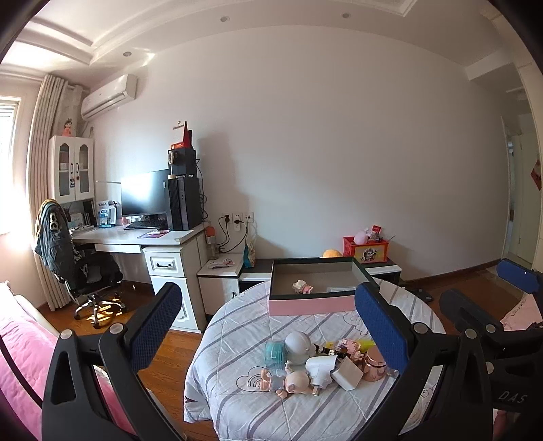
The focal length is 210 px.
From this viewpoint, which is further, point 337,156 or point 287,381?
point 337,156

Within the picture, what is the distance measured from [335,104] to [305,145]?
467mm

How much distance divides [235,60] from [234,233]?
1.59 meters

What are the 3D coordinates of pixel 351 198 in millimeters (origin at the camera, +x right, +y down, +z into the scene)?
(697, -201, 1607)

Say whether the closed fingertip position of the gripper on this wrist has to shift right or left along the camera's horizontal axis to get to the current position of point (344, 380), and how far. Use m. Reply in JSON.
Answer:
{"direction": "right", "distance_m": 0.122}

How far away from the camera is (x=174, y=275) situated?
1232 mm

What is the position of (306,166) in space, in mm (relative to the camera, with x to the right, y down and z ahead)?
(319, -447, 1594)

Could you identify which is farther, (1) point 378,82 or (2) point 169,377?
(1) point 378,82

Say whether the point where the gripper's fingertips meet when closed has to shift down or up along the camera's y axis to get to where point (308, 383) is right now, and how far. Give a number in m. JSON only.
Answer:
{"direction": "down", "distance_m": 0.216}

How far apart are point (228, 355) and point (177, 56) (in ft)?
7.87

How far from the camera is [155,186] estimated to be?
1.54m

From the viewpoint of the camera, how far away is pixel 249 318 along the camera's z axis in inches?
18.51

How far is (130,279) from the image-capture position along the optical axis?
197.9 cm

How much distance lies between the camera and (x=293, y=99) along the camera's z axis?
1.51 m

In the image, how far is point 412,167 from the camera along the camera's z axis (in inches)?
59.40

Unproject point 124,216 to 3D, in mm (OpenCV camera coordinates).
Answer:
(-1302, -64, 1600)

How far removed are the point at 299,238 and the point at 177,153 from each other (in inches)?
45.63

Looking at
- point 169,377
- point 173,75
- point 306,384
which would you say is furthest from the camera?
point 173,75

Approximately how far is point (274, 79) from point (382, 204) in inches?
55.57

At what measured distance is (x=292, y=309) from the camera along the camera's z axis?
0.47 meters

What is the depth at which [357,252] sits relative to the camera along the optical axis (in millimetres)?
1460

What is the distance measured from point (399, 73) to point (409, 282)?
2120 millimetres

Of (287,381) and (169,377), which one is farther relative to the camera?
(169,377)

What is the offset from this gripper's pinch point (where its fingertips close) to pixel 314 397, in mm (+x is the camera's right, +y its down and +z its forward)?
(74, 237, 104)

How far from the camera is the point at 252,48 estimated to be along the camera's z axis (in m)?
1.43

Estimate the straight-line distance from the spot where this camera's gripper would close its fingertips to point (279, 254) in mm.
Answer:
1620

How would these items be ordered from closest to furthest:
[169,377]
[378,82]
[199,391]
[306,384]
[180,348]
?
[306,384]
[199,391]
[169,377]
[180,348]
[378,82]
